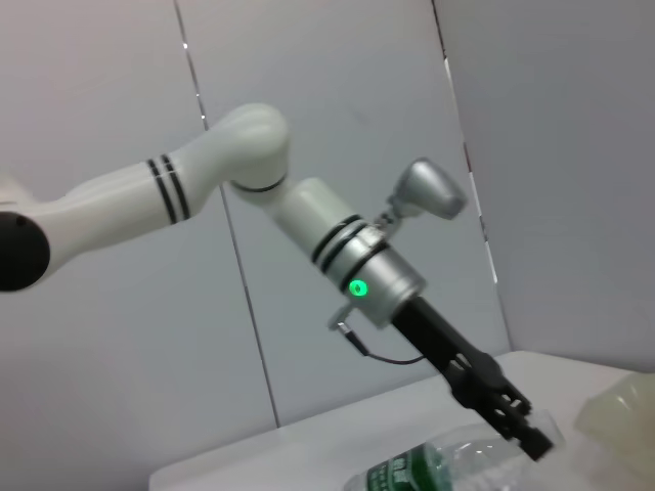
For this image, determine the depth of the bottle at <430, 474>. Reply in plain English.
=> Around 479 millimetres.
Next, the distance between the bottle at <430, 474> and point <118, 226>. Reply in plain English.
=> Looks like 316 millimetres.
From the camera's point of view, is point <80, 398> more than 500 millimetres away?
=> Yes.
